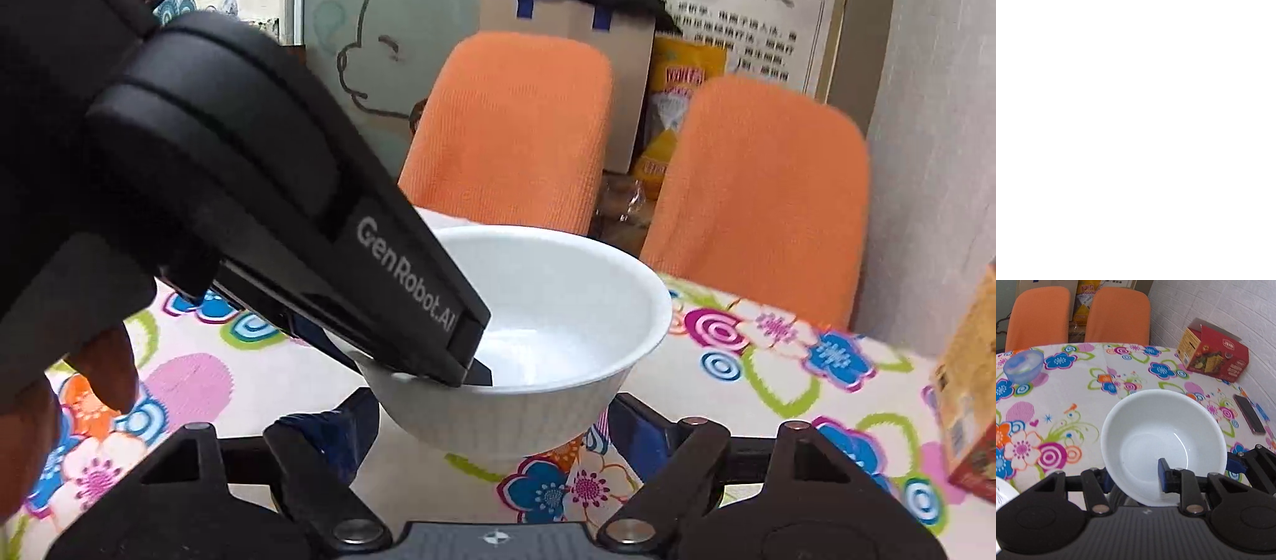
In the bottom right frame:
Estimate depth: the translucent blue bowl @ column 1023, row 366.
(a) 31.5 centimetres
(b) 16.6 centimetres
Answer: (a) 31.5 centimetres
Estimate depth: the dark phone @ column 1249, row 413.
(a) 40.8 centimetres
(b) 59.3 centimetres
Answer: (a) 40.8 centimetres
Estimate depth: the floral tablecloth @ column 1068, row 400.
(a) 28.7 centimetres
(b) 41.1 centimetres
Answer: (a) 28.7 centimetres
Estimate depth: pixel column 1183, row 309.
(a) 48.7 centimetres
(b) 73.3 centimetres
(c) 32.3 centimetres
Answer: (b) 73.3 centimetres
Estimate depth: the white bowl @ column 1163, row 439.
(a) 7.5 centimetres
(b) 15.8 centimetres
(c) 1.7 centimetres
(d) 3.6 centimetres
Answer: (b) 15.8 centimetres
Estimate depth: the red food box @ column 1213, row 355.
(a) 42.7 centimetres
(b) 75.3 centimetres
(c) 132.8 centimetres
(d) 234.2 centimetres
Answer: (a) 42.7 centimetres
